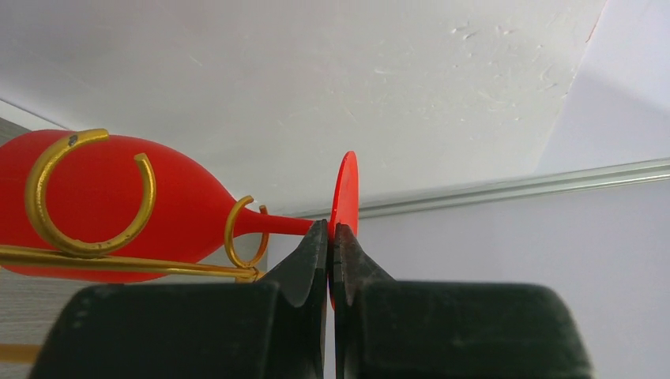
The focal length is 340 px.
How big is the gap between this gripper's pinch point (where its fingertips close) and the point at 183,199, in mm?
66

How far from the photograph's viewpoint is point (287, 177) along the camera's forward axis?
616 mm

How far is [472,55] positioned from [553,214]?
0.465 metres

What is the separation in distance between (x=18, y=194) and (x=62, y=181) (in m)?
0.016

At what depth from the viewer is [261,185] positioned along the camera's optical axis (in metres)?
0.648

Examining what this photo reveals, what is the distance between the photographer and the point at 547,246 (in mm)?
646

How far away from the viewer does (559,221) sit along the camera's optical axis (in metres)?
0.654

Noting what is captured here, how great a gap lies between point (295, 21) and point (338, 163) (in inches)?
11.45

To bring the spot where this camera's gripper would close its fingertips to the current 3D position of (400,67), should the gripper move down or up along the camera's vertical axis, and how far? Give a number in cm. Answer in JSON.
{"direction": "up", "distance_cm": 14.8}

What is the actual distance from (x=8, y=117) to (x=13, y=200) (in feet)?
1.045

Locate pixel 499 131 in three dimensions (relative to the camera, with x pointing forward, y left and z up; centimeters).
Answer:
(49.4, -24.0, 8.5)

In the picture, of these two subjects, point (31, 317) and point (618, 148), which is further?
point (618, 148)

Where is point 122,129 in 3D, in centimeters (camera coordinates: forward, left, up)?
(44.6, 28.0, 8.0)

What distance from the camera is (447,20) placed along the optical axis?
304mm

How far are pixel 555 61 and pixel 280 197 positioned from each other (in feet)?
1.685

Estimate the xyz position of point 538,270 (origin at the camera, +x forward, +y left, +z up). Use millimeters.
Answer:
(637, -383, -151)

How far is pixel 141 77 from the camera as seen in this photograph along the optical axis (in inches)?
14.00

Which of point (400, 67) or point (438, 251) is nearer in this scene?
point (400, 67)

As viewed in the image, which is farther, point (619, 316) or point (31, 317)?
point (619, 316)

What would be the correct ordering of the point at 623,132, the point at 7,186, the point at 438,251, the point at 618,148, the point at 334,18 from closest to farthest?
the point at 7,186
the point at 334,18
the point at 623,132
the point at 618,148
the point at 438,251

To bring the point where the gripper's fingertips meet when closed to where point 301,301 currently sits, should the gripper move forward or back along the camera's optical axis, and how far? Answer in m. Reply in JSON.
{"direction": "back", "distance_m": 0.082}

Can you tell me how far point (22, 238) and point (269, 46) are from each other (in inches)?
9.93

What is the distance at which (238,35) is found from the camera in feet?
1.020

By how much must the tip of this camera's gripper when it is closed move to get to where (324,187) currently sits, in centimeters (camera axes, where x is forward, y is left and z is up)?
(51.8, 1.8, 2.4)

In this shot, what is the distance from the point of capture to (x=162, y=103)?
1.308 ft

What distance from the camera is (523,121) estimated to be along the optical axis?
1.549 ft

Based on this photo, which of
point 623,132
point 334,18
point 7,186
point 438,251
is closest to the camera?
point 7,186
